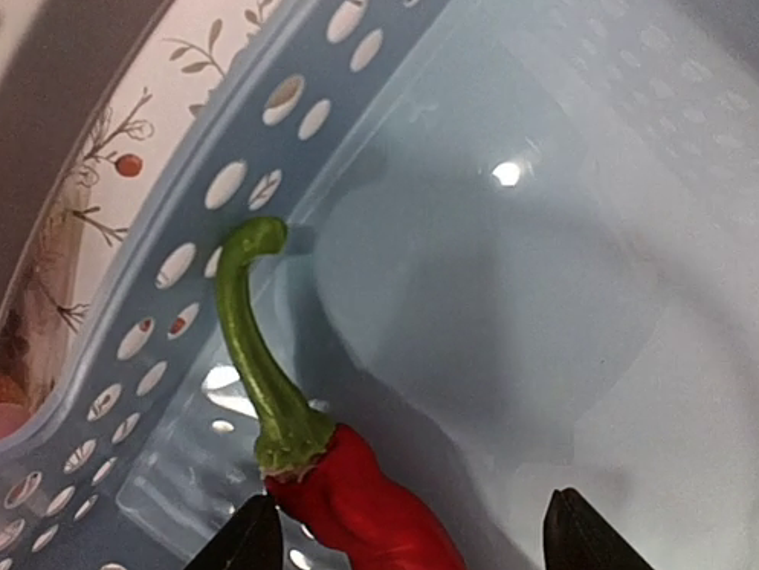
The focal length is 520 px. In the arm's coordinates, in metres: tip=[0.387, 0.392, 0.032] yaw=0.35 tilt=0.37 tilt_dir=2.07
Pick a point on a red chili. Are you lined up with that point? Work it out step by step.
Red chili: pixel (322, 476)
Where the gripper would land: (412, 513)
Offset right in the image ≈ -0.018 m
Offset up in the image ≈ 0.010 m
Image right, in the arm's axes = (cos(yaw), sin(yaw)) = (cos(0.35), sin(0.35)) = (0.939, 0.343)
Image up, in the arm's axes = (-sin(yaw), cos(yaw)) = (-0.343, 0.939)
Move = offset right · image right + offset up · image up = -0.018 · (0.939, 0.343) + 0.010 · (-0.343, 0.939) = (-0.020, 0.003) m
New position = tip + move = (0.387, 0.392) + (-0.020, 0.003) = (0.367, 0.395) m
Length of the move = √((-0.020)² + 0.003²) = 0.02022 m
Lined up (within 0.02 m)? 0.02022 ≥ 0.02, so no
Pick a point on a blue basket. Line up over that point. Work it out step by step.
Blue basket: pixel (584, 204)
Where the gripper would land: (412, 513)
Offset right in the image ≈ 0.036 m
Offset up in the image ≈ 0.060 m
Image right, in the arm's axes = (cos(yaw), sin(yaw)) = (cos(0.35), sin(0.35)) = (0.939, 0.343)
Image up, in the arm's axes = (-sin(yaw), cos(yaw)) = (-0.343, 0.939)
Move = offset right · image right + offset up · image up = 0.036 · (0.939, 0.343) + 0.060 · (-0.343, 0.939) = (0.013, 0.069) m
New position = tip + move = (0.387, 0.392) + (0.013, 0.069) = (0.400, 0.461) m
Length of the move = √(0.013² + 0.069²) = 0.070 m
Lined up before the move (within 0.02 m)? 0.070 ≥ 0.02, so no
